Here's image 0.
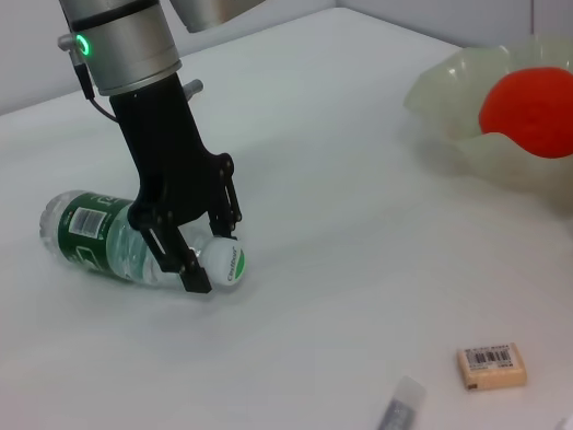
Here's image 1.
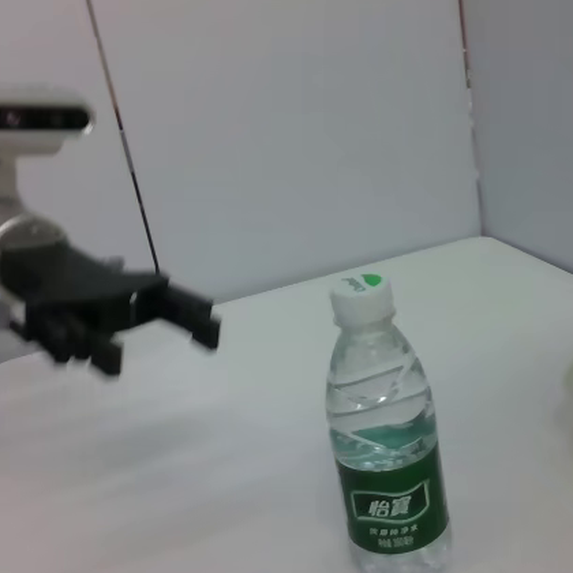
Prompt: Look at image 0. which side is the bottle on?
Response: Left

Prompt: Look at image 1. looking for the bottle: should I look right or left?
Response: Right

